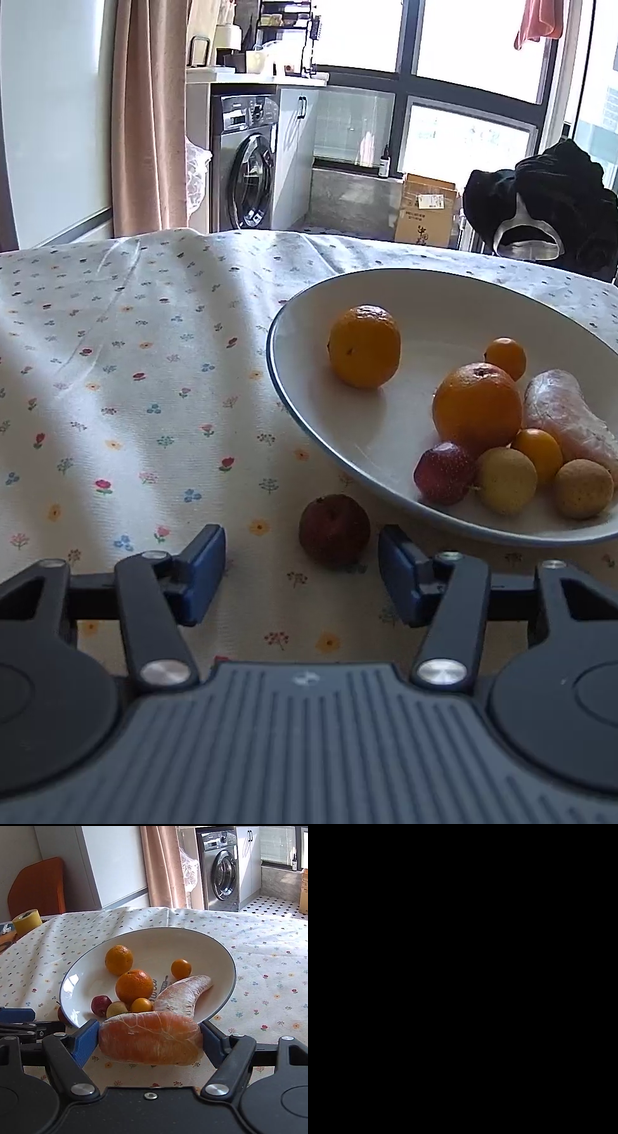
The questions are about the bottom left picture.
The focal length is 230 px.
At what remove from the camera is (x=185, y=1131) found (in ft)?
0.14

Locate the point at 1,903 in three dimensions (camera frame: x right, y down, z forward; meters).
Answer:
(-0.918, -0.449, 1.098)

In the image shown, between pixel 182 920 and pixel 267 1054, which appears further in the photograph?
pixel 182 920

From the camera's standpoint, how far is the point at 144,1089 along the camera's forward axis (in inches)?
2.32

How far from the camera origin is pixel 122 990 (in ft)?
0.84

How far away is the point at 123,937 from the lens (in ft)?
1.12

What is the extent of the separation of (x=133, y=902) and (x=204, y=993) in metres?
1.01

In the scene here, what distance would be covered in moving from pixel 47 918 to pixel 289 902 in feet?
8.21

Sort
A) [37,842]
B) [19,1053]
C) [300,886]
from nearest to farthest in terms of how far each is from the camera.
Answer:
1. [19,1053]
2. [37,842]
3. [300,886]

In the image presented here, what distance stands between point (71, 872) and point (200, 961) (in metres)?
1.01

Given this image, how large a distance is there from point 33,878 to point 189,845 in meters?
1.03

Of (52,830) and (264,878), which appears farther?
(264,878)

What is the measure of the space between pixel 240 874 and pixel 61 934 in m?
1.96

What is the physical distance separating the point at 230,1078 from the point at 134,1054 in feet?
0.23

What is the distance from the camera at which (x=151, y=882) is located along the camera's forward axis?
1182 mm

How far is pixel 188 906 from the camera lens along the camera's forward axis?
1.42m

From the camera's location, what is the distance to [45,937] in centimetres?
46.9

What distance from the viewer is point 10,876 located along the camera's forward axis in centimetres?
107.1

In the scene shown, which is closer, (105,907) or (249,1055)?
(249,1055)

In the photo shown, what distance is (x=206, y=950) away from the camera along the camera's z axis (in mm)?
294

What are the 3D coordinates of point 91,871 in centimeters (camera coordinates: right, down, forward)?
(-28.3, -49.1, 93.3)

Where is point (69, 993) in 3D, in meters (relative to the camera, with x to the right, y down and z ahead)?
(-0.102, 0.017, 0.262)

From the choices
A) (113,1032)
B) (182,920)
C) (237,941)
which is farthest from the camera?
(182,920)
